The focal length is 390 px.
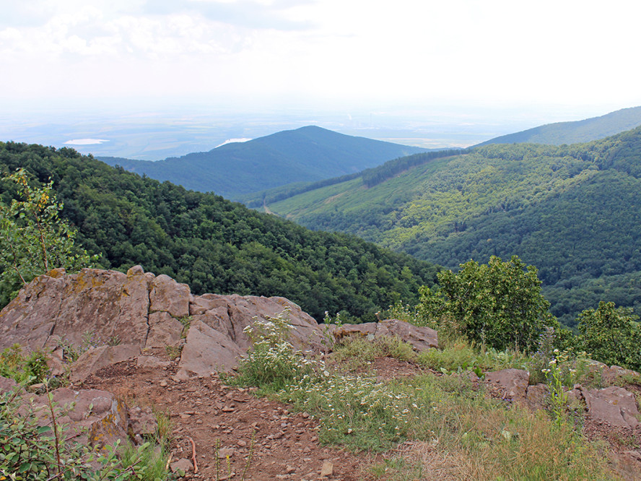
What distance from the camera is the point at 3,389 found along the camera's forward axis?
3.75 meters

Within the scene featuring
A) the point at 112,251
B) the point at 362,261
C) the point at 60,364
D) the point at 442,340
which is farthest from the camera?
the point at 362,261

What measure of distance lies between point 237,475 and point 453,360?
466 centimetres

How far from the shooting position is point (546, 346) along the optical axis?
258 inches

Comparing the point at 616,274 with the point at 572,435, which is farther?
the point at 616,274

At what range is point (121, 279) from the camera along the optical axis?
8886mm

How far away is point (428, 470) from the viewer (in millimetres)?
3637

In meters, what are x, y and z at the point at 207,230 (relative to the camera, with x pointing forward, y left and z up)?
(32.55, 9.38, 0.85)

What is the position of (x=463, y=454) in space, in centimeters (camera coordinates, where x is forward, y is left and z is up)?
(379, -137, -205)

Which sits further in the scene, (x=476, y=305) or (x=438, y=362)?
(x=476, y=305)

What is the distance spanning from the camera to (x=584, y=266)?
77215 millimetres

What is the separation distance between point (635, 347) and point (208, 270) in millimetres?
21789

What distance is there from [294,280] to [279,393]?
82.9 ft

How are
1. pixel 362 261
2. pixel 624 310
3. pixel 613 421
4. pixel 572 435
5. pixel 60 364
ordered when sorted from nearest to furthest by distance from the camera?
pixel 572 435, pixel 613 421, pixel 60 364, pixel 624 310, pixel 362 261

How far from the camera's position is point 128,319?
25.9 ft

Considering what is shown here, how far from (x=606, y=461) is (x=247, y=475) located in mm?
3574

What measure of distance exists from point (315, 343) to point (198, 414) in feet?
11.4

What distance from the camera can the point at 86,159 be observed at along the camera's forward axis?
112 ft

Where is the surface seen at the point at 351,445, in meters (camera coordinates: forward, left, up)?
(4.15, -0.33, -2.16)

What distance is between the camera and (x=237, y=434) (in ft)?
14.7

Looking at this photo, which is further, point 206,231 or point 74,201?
point 206,231

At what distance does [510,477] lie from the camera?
348 centimetres

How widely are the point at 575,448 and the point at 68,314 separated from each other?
28.8ft
